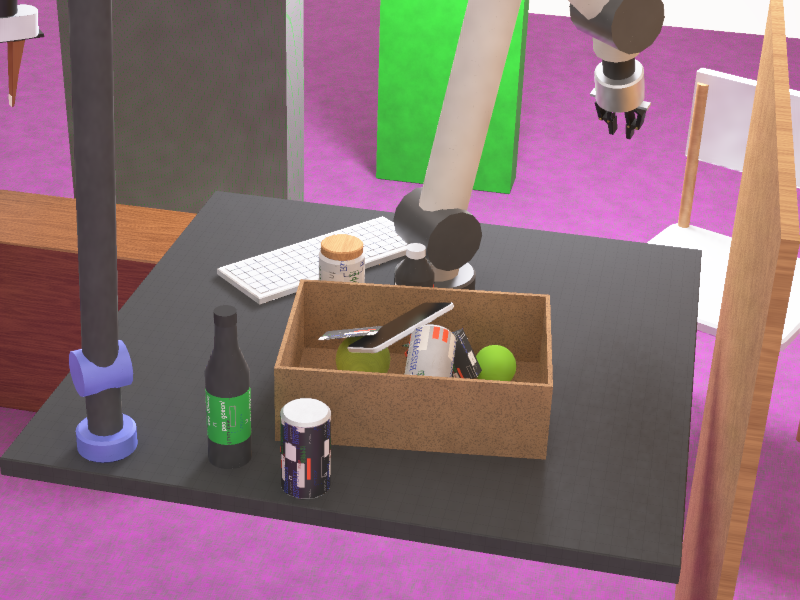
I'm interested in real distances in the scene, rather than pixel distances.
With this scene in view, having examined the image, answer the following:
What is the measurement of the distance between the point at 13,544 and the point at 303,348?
3.712 feet

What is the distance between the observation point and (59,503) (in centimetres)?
312.4

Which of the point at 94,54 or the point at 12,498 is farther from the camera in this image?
the point at 12,498

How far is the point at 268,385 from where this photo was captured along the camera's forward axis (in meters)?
2.113

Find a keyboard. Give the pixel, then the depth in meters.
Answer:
(301, 261), 2.430 meters

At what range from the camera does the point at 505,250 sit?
2528mm

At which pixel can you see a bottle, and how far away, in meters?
(227, 395), 1.868 meters

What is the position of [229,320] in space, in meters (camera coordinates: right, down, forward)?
(-0.221, 0.027, 1.832)

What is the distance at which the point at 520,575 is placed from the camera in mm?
2957

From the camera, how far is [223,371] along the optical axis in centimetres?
185.6

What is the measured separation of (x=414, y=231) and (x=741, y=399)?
0.695 m

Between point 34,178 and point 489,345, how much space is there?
282.5 centimetres

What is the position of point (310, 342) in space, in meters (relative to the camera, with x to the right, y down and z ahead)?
(-0.140, 0.066, 2.202)

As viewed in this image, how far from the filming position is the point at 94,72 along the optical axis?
1616 millimetres

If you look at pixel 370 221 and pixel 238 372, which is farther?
pixel 370 221

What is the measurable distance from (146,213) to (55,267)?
270 mm

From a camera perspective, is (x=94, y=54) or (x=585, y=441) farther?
(x=585, y=441)

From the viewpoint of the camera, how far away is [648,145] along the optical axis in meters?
5.030

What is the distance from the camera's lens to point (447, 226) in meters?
2.275
